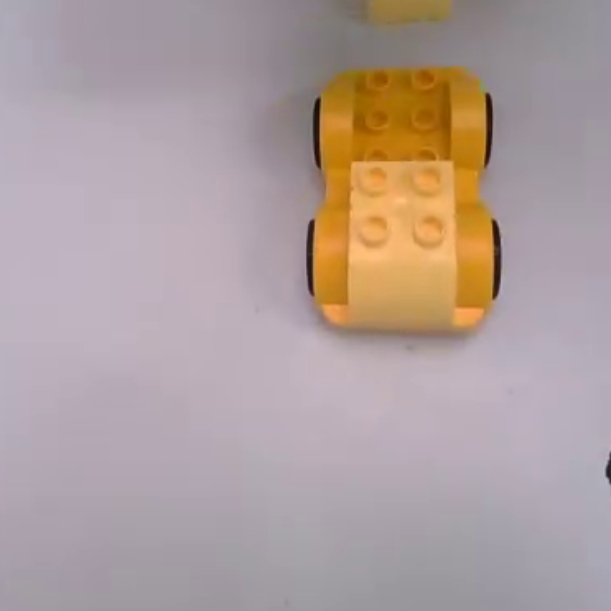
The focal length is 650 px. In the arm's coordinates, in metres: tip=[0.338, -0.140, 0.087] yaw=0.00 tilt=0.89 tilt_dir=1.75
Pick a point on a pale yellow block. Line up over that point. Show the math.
Pale yellow block: at (401, 282)
Spot straight below the gripper: (370, 487)
Gap right in the image ≈ 0.016 m
Gap up in the image ≈ 0.056 m
Image right, in the arm's axes = (cos(yaw), sin(yaw)) = (cos(0.00), sin(0.00)) = (1.000, 0.000)
Image up, in the arm's axes = (-sin(yaw), cos(yaw)) = (0.000, 1.000)
Move = gap right × image right + gap up × image up = 0.016 × (1.000, 0.000) + 0.056 × (0.000, 1.000) = (0.016, 0.056) m
Target = tip + move = (0.338, -0.140) + (0.016, 0.056) = (0.354, -0.084) m
Length of the move = √(0.016² + 0.056²) = 0.058 m
Lined up before the move (within 0.02 m)? 0.058 ≥ 0.02, so no
